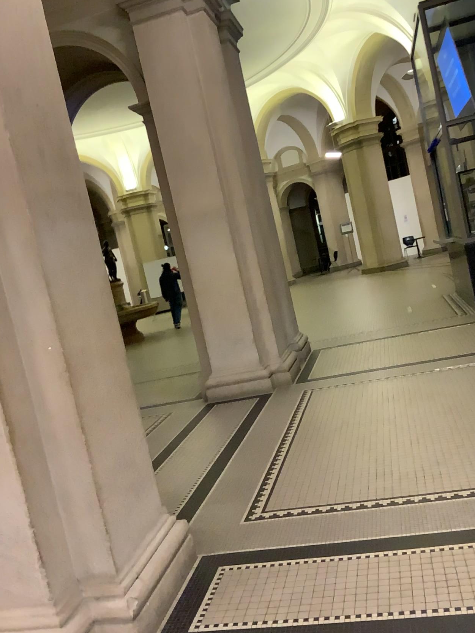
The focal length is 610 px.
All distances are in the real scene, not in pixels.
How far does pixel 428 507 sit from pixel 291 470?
42.4 inches

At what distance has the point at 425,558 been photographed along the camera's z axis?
2.56 m

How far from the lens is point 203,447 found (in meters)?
4.77

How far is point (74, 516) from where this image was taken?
2.46m

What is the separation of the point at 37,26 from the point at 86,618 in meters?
2.46

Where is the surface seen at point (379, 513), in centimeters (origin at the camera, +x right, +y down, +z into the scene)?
(71, 98, 305)

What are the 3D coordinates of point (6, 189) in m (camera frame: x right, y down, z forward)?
(-0.89, -0.49, 2.32)

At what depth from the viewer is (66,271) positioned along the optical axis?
2.53 m

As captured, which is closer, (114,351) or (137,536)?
(137,536)

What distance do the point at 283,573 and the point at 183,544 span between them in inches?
21.3

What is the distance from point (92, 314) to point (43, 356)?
351mm

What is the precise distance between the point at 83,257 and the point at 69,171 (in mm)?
379

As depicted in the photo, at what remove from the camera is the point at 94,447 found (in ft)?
8.22

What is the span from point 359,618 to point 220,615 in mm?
567

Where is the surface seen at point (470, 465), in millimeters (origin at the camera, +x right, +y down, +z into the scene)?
(1282, 816, 3357)

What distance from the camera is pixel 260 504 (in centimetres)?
346

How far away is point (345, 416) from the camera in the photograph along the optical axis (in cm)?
475

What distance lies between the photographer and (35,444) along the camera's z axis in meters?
2.38

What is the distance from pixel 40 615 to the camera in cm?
236
